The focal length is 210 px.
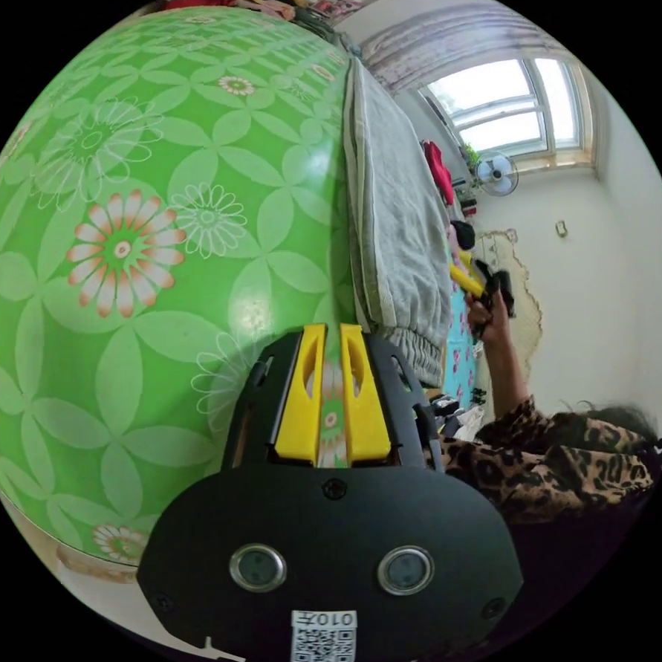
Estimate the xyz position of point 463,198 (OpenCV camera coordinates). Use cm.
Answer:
(217.6, -215.5, 257.2)

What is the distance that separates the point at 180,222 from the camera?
141 mm

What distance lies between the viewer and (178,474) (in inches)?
5.11

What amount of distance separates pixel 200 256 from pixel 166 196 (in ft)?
0.235

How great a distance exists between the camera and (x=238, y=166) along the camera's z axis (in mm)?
172

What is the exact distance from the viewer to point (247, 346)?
0.187 metres

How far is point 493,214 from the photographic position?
92.45 inches

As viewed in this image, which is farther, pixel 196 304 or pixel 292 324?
pixel 292 324

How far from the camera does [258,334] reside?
19.6cm

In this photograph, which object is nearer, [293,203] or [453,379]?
[293,203]

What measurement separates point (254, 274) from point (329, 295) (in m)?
0.100

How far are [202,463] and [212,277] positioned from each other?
17.3cm

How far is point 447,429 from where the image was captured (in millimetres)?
861

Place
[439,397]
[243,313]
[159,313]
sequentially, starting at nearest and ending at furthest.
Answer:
[159,313] → [243,313] → [439,397]

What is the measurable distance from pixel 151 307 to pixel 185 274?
0.134 ft

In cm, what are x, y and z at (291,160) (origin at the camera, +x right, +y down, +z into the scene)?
(-5.1, -22.5, 21.8)

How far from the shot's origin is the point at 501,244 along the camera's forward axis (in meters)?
2.259

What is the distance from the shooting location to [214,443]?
15.8cm

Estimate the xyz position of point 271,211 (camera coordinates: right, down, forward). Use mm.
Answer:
(-65, -133, 204)

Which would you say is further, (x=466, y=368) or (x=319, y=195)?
(x=466, y=368)

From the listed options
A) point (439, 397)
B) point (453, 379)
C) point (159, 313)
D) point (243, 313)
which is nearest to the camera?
point (159, 313)

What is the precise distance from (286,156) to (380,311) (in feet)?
0.785

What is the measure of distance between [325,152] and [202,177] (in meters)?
0.209
